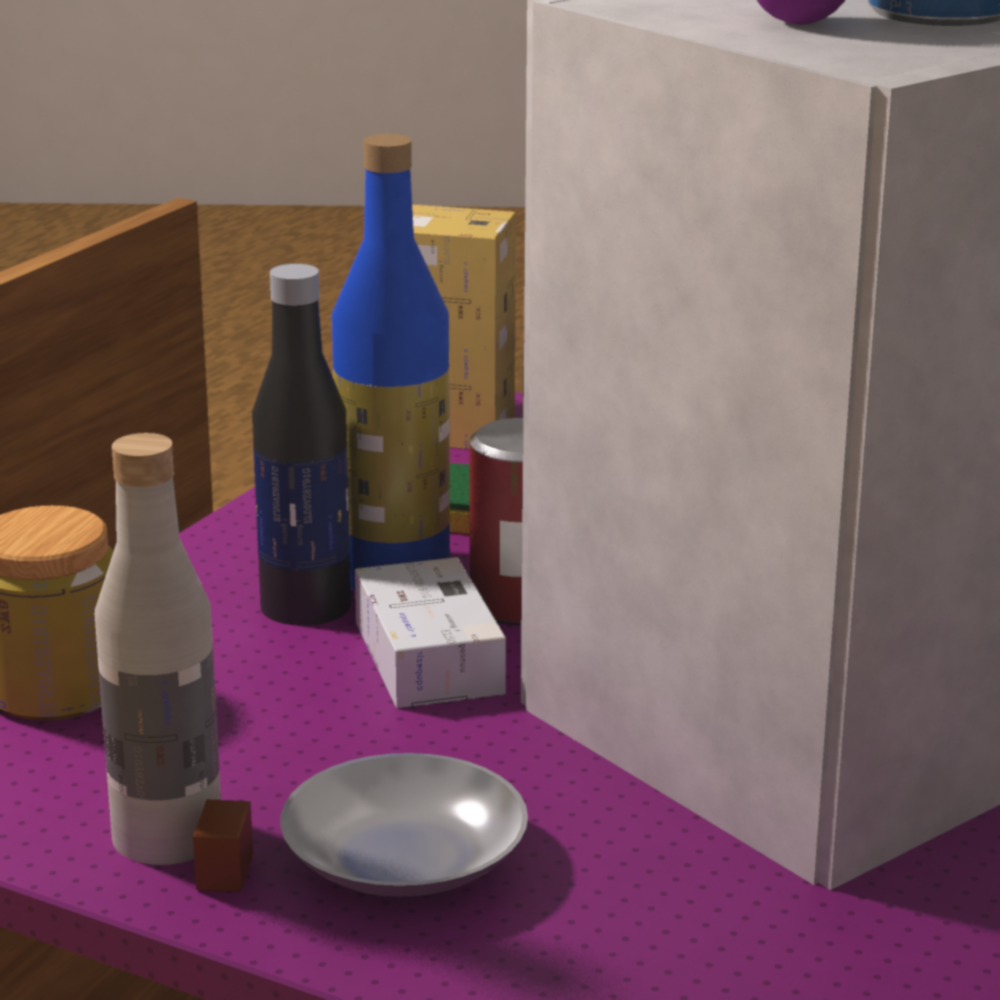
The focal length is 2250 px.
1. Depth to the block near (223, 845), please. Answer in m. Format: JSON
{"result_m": 1.17}
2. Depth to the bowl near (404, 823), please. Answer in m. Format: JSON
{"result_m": 1.23}
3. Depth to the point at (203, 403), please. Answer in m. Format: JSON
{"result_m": 2.02}
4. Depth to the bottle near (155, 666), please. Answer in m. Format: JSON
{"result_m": 1.16}
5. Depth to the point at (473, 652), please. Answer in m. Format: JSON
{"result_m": 1.36}
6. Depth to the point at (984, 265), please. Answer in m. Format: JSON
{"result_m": 1.10}
